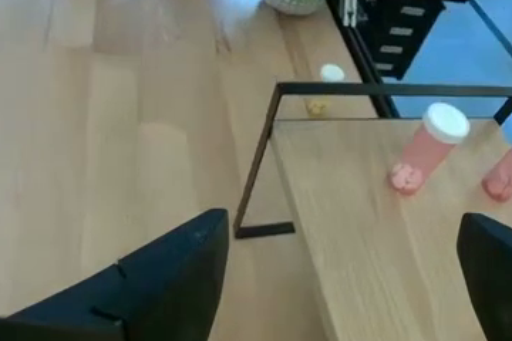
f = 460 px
### Is the small pink bottle seen at (440, 134) within a radius of 380 millimeters around the gripper fingertips? Answer yes or no.
Yes.

